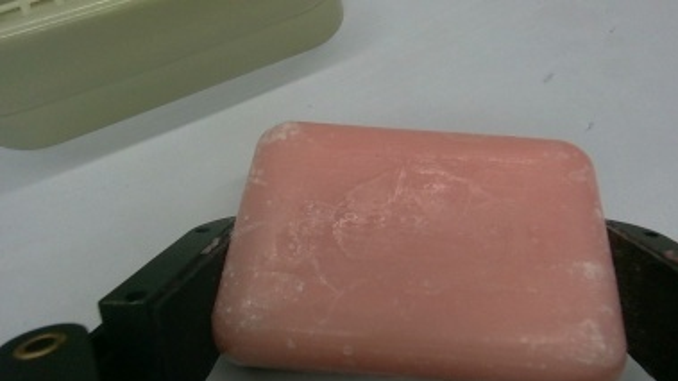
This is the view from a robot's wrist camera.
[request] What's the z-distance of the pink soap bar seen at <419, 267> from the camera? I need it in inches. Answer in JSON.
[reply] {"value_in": 2.7}
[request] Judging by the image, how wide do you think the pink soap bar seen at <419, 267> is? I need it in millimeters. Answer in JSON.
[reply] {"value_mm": 47}
